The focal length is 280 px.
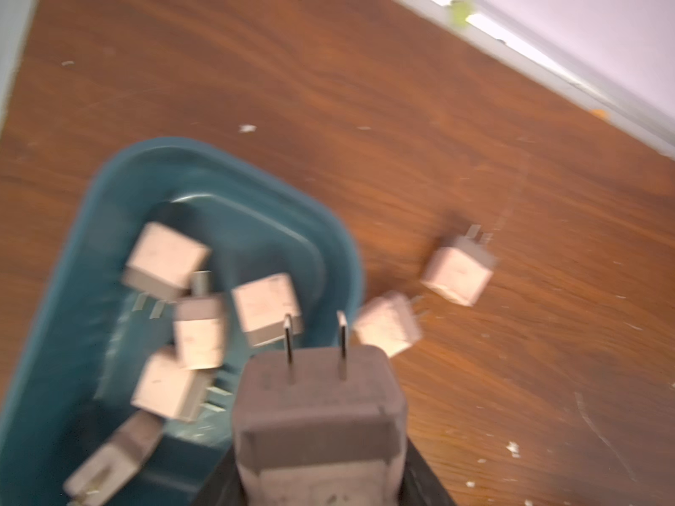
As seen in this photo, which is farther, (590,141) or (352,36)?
(590,141)

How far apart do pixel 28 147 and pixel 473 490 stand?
1.541 ft

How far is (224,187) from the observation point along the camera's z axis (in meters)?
0.213

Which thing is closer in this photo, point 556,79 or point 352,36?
point 352,36

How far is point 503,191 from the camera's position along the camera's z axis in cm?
27.9

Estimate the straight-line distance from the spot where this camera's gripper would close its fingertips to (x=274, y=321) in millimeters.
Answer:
116

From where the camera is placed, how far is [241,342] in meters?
0.224

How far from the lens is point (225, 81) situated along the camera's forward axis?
0.742 feet

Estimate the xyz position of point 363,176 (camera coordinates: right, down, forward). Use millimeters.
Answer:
(22, -61, 250)

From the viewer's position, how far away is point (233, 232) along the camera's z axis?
0.734 ft

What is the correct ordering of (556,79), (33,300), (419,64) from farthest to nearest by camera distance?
1. (556,79)
2. (419,64)
3. (33,300)

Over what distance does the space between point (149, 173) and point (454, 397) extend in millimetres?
303

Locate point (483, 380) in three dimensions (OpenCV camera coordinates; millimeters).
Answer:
(136, 113, 274)

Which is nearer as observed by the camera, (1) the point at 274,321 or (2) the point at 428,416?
(1) the point at 274,321

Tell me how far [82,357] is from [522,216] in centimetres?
37.5

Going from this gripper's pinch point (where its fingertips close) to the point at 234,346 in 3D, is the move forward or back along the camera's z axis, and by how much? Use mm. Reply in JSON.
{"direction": "forward", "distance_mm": 130}

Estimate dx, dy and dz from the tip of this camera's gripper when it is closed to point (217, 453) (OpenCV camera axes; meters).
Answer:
(-0.093, 0.101, 0.129)

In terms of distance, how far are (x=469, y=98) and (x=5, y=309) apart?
0.414 meters

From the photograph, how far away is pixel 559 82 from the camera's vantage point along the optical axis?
29.8 centimetres

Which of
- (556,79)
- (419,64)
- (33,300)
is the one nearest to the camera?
(33,300)

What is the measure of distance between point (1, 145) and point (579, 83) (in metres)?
0.502

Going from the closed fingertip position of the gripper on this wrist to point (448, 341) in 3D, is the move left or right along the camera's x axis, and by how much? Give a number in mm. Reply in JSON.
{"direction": "right", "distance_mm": 107}

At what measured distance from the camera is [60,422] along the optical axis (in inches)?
6.78

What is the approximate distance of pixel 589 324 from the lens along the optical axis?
0.977 ft

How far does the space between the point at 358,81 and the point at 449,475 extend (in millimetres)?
348

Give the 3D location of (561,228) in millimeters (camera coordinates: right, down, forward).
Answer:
(215, -22, 291)

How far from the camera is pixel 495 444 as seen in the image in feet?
0.918
